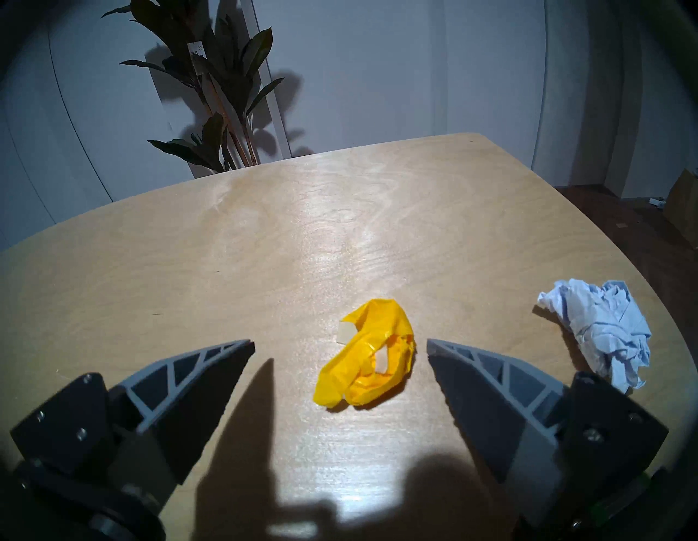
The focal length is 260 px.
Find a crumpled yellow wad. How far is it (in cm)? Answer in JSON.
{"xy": [369, 354], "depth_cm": 9.9}
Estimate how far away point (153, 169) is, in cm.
144.4
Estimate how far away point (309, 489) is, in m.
0.087
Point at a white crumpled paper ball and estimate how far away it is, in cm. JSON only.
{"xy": [600, 332], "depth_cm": 8.4}
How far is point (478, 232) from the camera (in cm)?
17.7
